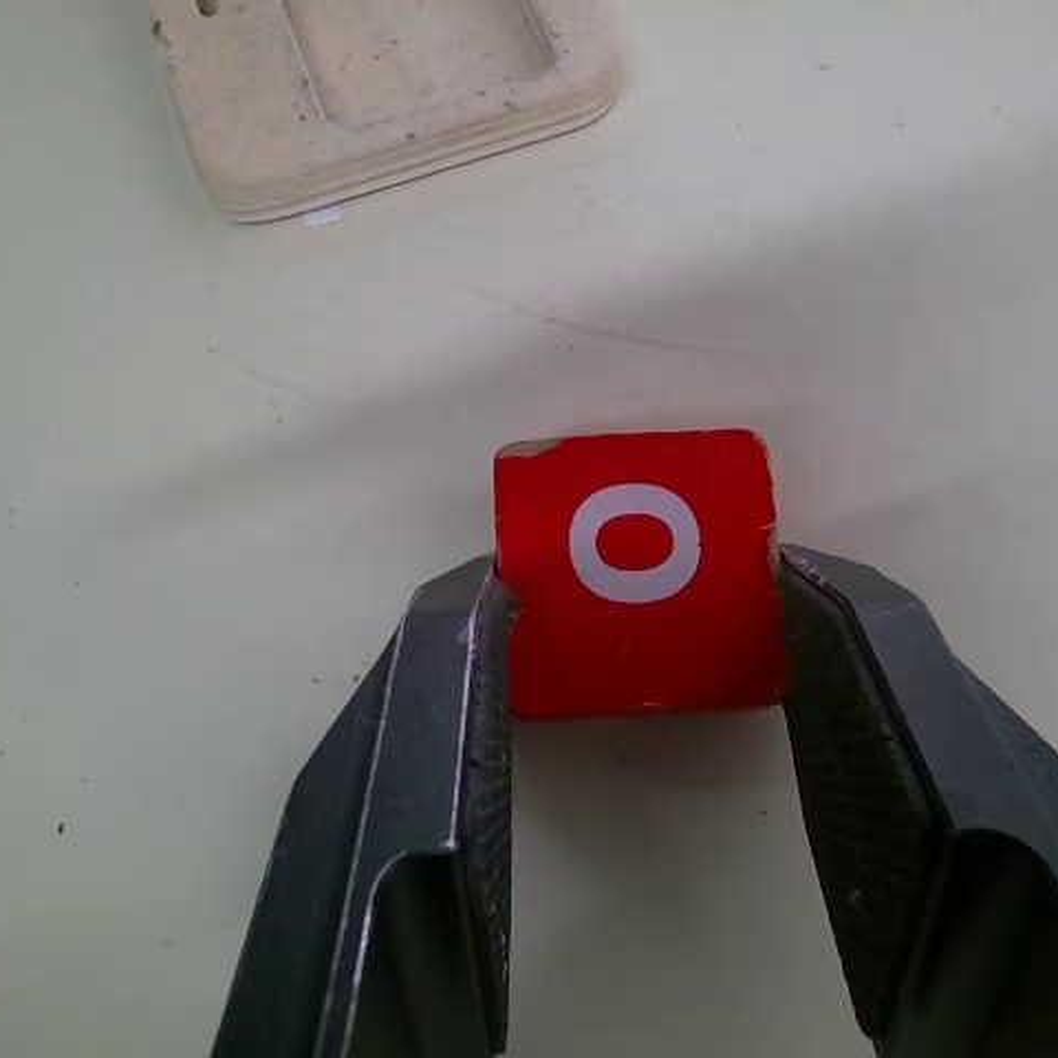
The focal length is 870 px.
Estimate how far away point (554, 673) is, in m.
0.092
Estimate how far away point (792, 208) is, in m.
0.128
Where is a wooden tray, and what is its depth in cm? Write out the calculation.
Position in the image: (316, 104)
Endpoints: (179, 110), (605, 110)
Size in pixels = 605 - 179 = 426 px
Actual size ≈ 6.2 cm
Depth = focal length * actual size / size in pixels = 870 * 6.2 / 426 = 12.7 cm
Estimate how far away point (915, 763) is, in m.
0.063
